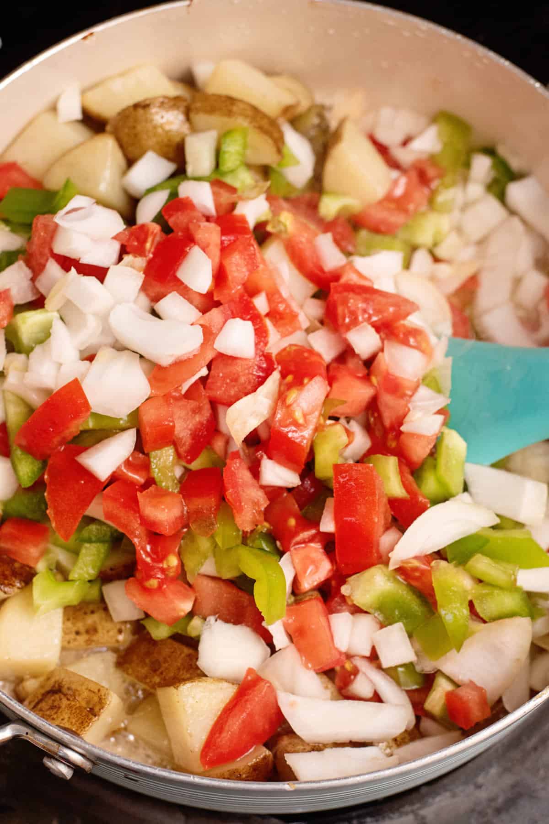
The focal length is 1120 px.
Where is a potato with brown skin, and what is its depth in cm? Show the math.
Position in the image: (235, 119)
Edges: (192, 99), (282, 149)
Apparent size = sqrt((282 - 192)^2 + (149 - 99)^2) = 103 px
Real size ≈ 4.0 cm
Distance from the camera = focal length * real size / apparent size = 1120 * 4.0 / 103 = 43.5 cm
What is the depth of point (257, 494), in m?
0.38
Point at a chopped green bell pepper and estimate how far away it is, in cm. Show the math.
Position in the image: (388, 597)
Edges: (350, 577), (427, 618)
Apparent size = sqrt((427 - 350)^2 + (618 - 577)^2) = 87 px
Real size ≈ 3.0 cm
Distance from the camera = focal length * real size / apparent size = 1120 * 3.0 / 87 = 38.6 cm
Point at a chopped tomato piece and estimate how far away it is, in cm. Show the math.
Position in the image: (358, 516)
Edges: (358, 464), (358, 571)
Apparent size = 571 - 464 = 107 px
Real size ≈ 3.6 cm
Distance from the camera = focal length * real size / apparent size = 1120 * 3.6 / 107 = 37.7 cm
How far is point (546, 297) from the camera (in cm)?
46.6
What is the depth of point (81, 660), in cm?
39.0
